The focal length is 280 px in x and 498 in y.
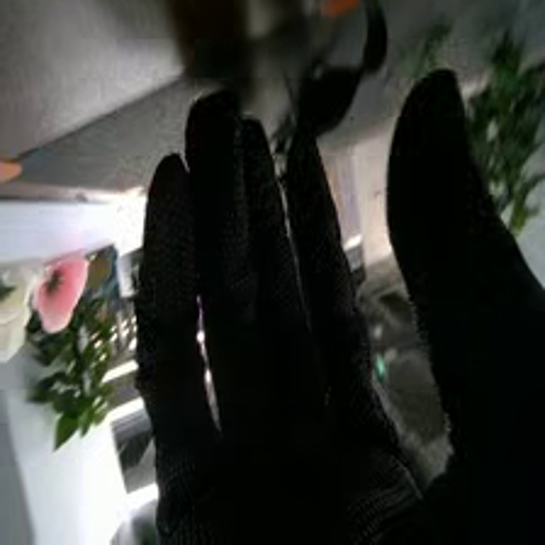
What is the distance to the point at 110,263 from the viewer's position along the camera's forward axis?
0.32 meters

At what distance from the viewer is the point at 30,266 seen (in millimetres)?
213

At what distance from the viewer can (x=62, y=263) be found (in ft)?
0.87

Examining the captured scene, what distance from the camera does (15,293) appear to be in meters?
0.21
